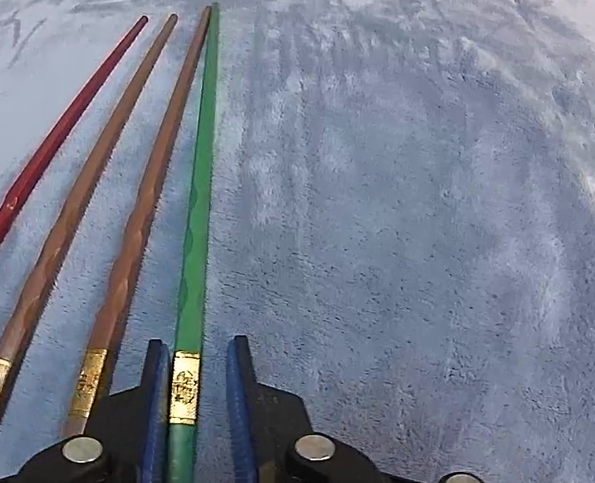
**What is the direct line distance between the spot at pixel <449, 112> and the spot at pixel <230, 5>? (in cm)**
13.9

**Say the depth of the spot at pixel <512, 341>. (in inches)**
5.1

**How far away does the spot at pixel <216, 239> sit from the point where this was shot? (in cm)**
14.9

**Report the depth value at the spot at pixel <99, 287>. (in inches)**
5.4

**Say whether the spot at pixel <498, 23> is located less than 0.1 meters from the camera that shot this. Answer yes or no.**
no

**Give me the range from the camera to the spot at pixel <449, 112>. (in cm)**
18.8

